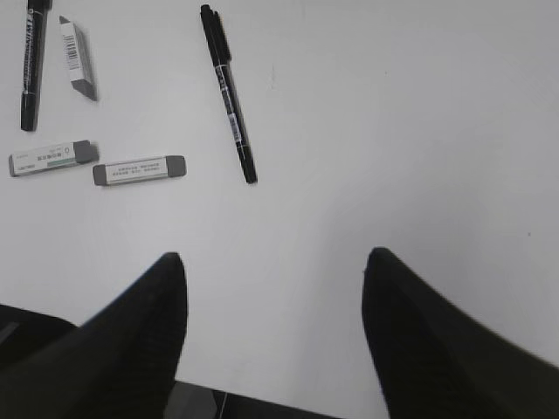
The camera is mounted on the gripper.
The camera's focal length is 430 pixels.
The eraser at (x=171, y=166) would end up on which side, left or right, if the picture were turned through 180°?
Right.
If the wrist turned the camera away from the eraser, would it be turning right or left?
Right.
